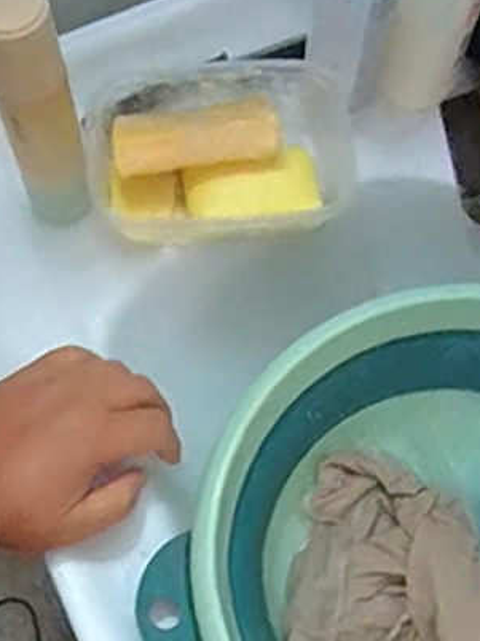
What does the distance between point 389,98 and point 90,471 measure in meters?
0.304

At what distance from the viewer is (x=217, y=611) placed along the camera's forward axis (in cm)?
46.3

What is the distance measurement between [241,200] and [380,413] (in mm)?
166

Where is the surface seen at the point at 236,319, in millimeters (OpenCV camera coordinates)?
(-2, 0, 606)

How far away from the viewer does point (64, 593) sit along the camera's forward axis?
46.6 cm

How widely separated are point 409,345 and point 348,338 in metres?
0.042

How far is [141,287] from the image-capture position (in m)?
0.568

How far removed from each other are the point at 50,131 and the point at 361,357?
22.1 centimetres

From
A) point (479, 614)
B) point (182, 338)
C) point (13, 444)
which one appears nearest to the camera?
point (13, 444)

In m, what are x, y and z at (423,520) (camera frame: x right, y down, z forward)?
(0.114, 0.124, 0.551)

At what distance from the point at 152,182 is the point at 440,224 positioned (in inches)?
7.81

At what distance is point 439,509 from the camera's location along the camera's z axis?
56.6 cm

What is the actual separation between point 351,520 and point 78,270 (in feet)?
0.770

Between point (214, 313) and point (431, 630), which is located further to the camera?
point (214, 313)

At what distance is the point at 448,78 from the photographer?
592mm

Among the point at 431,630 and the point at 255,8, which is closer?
the point at 431,630

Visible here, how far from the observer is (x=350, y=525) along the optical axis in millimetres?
569

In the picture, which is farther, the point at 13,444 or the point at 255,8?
the point at 255,8

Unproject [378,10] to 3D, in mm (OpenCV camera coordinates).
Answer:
(77, -172, 526)

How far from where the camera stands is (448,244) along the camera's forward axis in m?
0.622

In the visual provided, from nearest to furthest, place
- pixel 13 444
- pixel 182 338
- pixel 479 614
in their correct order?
pixel 13 444 < pixel 479 614 < pixel 182 338

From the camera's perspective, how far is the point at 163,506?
0.504 m

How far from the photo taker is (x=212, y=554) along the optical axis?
1.557ft
